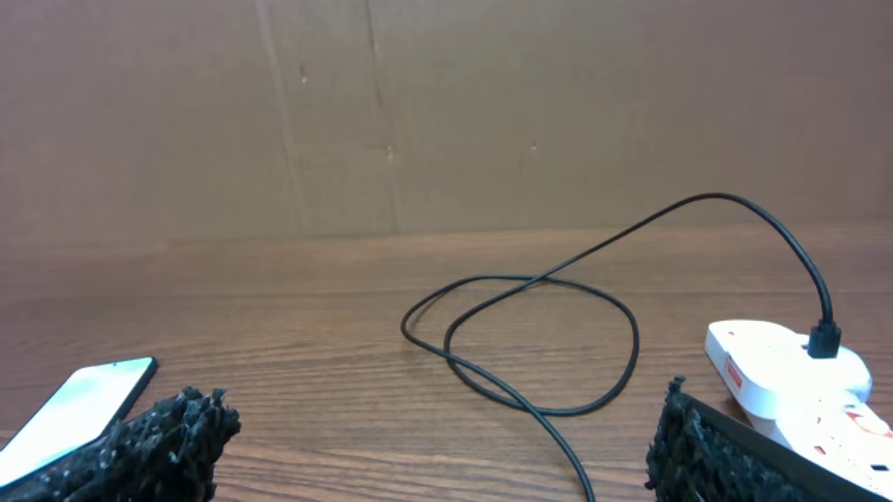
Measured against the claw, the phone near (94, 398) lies left.
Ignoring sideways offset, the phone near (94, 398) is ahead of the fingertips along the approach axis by 9 in.
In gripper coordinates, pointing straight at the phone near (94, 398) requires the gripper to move down.
